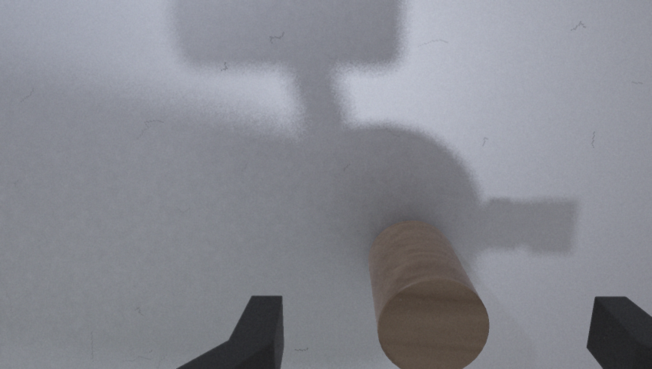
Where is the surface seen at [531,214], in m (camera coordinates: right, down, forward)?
(0.082, 0.012, 0.206)

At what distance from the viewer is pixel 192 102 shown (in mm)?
198

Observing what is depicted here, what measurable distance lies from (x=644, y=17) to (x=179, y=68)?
0.559 ft

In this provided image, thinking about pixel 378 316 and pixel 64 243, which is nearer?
pixel 378 316

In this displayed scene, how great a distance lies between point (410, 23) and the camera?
188mm

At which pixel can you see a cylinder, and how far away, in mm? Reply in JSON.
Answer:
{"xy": [424, 300], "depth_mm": 158}

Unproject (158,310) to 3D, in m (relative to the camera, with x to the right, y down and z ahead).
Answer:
(-0.072, 0.054, 0.221)

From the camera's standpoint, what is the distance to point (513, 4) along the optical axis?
0.609 feet

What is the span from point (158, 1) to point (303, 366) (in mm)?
160

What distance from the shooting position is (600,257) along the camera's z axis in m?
0.211

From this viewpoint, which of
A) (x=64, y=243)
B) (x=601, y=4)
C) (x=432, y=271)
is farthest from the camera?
(x=64, y=243)

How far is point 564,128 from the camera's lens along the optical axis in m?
0.197

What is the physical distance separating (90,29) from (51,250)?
0.092 m

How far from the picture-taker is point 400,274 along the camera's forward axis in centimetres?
16.7

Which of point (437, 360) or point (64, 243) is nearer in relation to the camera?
point (437, 360)

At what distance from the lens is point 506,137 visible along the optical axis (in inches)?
7.81

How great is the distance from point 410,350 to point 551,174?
9.2 centimetres

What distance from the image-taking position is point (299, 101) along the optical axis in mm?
197
